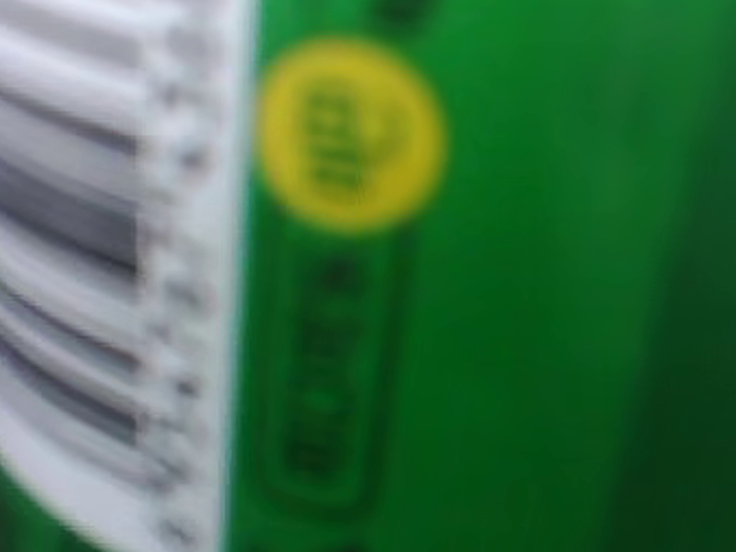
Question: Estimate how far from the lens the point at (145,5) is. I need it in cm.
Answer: 4.8 cm

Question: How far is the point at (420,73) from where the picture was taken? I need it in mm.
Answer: 46 mm

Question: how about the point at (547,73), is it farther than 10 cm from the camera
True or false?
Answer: false

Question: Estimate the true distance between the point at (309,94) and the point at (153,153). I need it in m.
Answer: 0.008 m

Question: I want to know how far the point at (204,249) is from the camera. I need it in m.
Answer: 0.051 m

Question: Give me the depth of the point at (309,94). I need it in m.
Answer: 0.047 m

